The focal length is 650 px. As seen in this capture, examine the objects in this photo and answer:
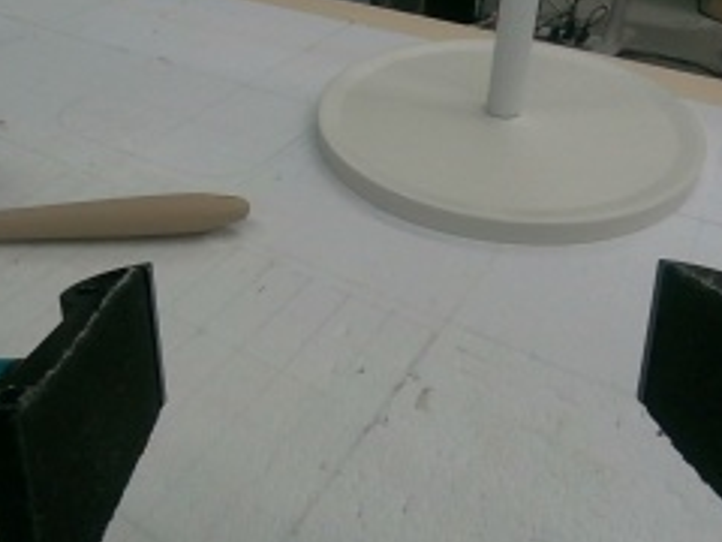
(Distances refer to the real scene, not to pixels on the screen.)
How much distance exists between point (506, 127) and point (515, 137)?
0.010 m

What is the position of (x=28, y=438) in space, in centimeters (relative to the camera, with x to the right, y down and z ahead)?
(-3.3, 1.7, 6.3)

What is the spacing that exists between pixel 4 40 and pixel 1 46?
0.043 feet

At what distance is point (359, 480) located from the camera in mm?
203

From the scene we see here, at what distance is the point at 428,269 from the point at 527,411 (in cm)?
7.8

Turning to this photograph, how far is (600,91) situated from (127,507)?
1.092 feet

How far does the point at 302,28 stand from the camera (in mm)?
489

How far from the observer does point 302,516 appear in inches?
7.59

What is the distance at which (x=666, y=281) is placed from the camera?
9.9cm

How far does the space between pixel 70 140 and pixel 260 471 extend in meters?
0.246

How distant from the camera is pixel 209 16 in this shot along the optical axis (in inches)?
20.10

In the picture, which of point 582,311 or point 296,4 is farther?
point 296,4

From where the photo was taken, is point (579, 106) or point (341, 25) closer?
point (579, 106)

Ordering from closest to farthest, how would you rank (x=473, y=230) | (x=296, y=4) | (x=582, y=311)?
(x=582, y=311), (x=473, y=230), (x=296, y=4)

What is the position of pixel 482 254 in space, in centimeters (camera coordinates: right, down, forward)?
(5.3, -0.7, 28.9)

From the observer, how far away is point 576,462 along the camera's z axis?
0.209m

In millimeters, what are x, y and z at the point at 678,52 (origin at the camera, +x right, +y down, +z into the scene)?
(979, -674, 2059)

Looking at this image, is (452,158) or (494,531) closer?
(494,531)

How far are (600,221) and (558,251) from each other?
0.023m

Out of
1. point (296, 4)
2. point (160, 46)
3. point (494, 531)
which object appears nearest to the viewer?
point (494, 531)

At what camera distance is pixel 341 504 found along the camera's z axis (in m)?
0.196

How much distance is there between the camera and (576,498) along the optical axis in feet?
0.655

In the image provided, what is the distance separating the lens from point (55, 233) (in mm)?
284
